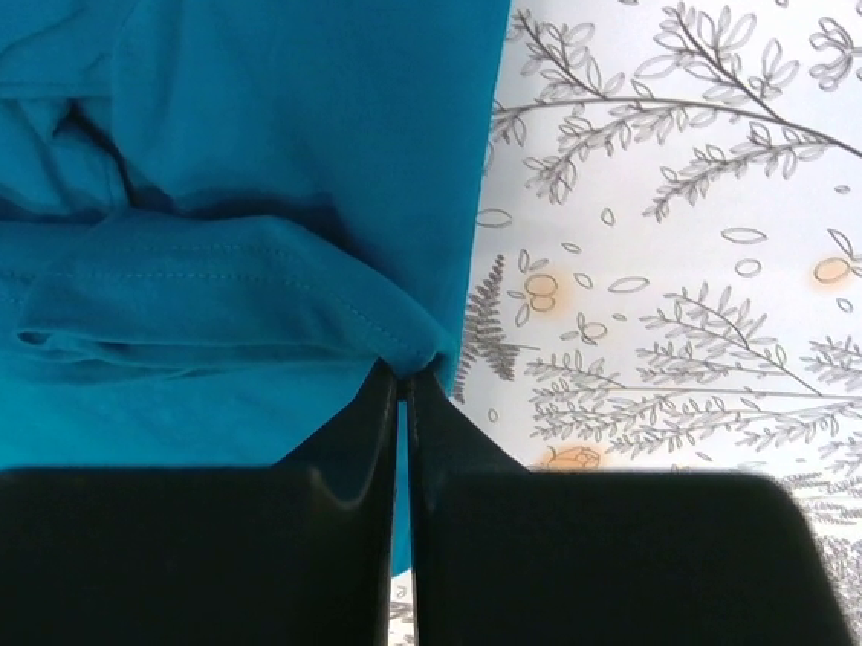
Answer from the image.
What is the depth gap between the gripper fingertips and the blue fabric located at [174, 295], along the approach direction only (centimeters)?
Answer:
Around 0.7 cm
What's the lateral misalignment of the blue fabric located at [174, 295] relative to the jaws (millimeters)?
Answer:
Left 54 mm
